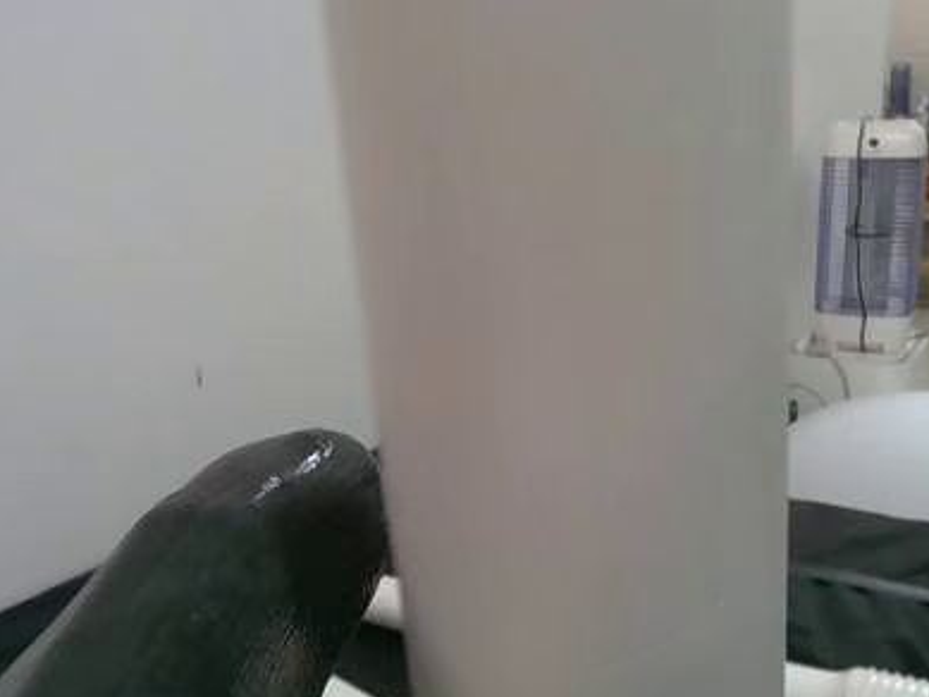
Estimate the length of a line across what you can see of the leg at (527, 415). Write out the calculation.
True span ≈ 3.5 cm
Edge pixels: (378, 415), (784, 415)
Span in the image = 784 - 378 = 406 px
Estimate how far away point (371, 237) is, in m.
0.08
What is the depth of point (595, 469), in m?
0.07
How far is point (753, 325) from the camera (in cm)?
7.8
